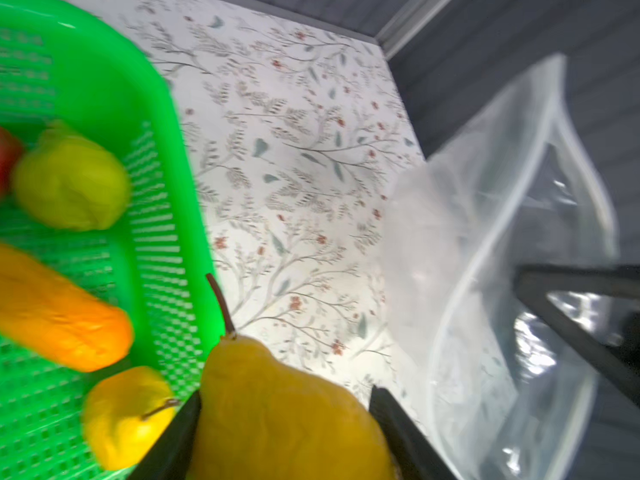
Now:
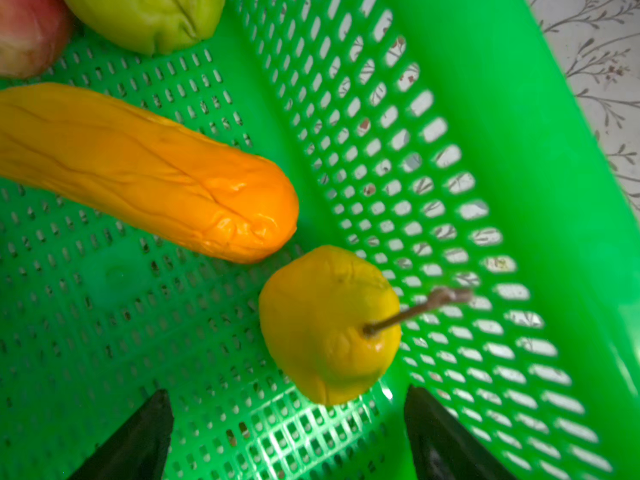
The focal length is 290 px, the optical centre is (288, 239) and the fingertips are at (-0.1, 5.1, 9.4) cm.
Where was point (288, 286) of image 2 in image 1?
[107, 391]
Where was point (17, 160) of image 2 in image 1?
out of view
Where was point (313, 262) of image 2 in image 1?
[128, 377]
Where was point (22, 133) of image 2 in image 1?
out of view
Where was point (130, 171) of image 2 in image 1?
[27, 310]
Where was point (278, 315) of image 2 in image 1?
[96, 408]
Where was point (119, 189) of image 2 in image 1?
[16, 320]
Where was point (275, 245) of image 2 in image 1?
[107, 363]
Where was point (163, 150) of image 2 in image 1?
[54, 300]
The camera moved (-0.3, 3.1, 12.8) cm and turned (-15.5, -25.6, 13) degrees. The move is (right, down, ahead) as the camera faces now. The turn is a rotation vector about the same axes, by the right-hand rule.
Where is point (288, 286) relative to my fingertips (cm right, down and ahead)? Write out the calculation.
In image 1: (107, 391)
Lens distortion: small, but non-square pixels can throw off triangulation
Depth ≈ 10.7 cm
Right of the camera = (x - centre x) * depth / focal length = (288 - 288) * 10.7 / 290 = 0.0 cm
Down from the camera = (y - centre y) * depth / focal length = (286 - 239) * 10.7 / 290 = 1.7 cm
From the fingertips = (right, down, depth) - fingertips = (0.0, 1.7, 10.7) - (-0.1, 5.1, 9.4) = (0.1, -3.4, 1.3) cm
If I closed now, would that point be between the fingertips? no
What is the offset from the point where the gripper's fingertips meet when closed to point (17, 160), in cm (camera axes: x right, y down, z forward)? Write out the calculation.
In image 1: out of view, so can't triangulate
Depth ≈ 9.9 cm
Right of the camera = (x - centre x) * depth / focal length = (17 - 288) * 9.9 / 290 = -9.3 cm
Down from the camera = (y - centre y) * depth / focal length = (160 - 239) * 9.9 / 290 = -2.7 cm
From the fingertips = (right, down, depth) - fingertips = (-9.3, -2.7, 9.9) - (-0.1, 5.1, 9.4) = (-9.2, -7.8, 0.5) cm
If I closed now, would that point be between the fingertips? no
